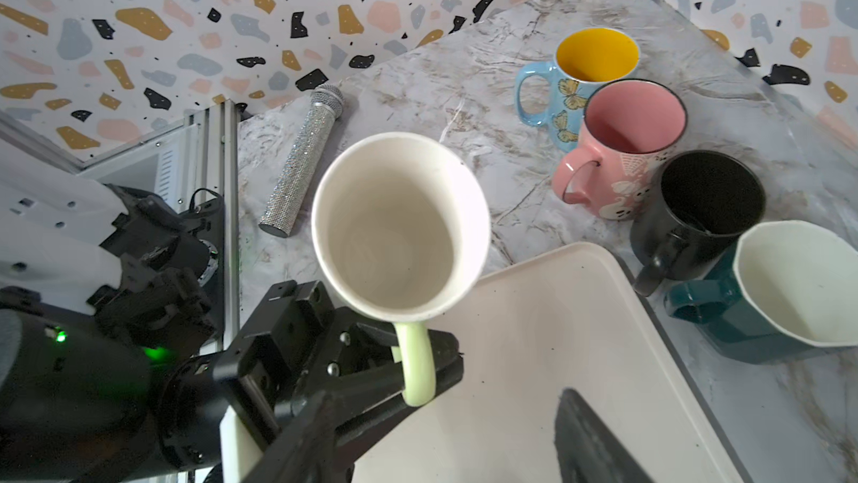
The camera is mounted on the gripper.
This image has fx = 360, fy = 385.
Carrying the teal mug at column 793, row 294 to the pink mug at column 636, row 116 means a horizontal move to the left in the frame.
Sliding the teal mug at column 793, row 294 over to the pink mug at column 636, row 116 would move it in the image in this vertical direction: up.
